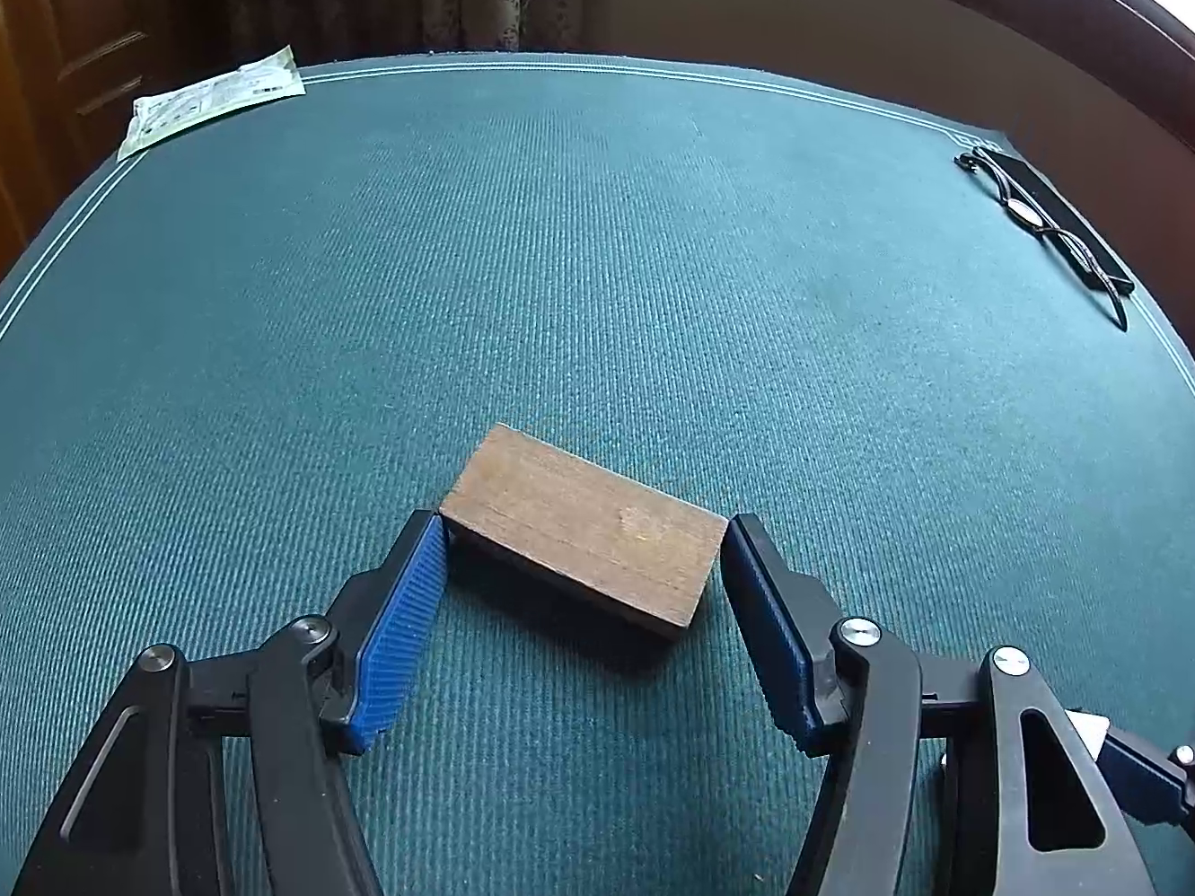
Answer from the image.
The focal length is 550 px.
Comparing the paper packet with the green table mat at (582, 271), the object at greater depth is the paper packet.
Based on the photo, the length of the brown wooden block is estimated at 2 in.
